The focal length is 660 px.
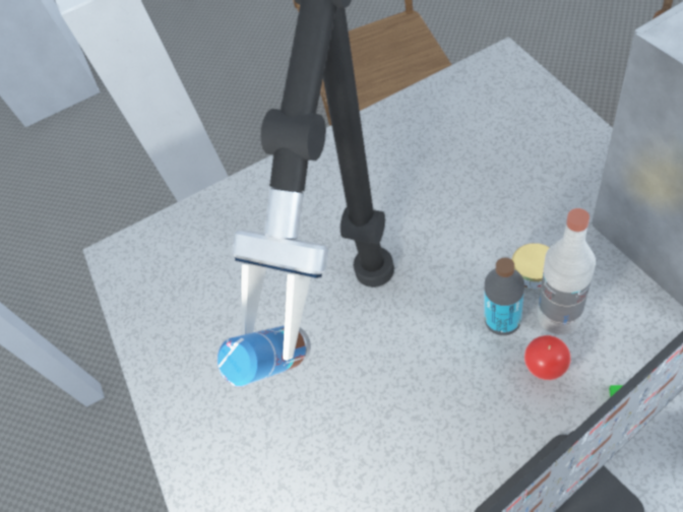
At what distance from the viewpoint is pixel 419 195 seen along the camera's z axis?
1395 mm

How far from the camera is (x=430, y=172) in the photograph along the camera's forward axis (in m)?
1.424

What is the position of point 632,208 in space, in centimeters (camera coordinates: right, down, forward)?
(50.0, -8.1, 113.2)

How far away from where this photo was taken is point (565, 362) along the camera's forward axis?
3.553 feet

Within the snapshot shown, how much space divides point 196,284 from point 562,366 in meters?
0.732

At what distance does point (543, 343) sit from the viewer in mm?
1094

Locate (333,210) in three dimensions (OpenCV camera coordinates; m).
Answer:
(-0.016, -0.097, 1.414)

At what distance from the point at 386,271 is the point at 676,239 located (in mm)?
501

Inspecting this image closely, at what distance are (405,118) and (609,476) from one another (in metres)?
0.873

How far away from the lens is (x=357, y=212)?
1127 millimetres

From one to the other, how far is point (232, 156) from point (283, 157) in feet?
6.700

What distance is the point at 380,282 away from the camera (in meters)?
1.276

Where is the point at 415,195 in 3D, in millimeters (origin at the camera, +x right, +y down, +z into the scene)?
(156, -128, 1397)

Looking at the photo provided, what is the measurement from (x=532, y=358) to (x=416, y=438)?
0.236 meters

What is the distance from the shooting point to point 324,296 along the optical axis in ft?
4.268

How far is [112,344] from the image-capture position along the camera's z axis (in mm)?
2405

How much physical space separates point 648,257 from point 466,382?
0.394 m

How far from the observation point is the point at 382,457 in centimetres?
110.7
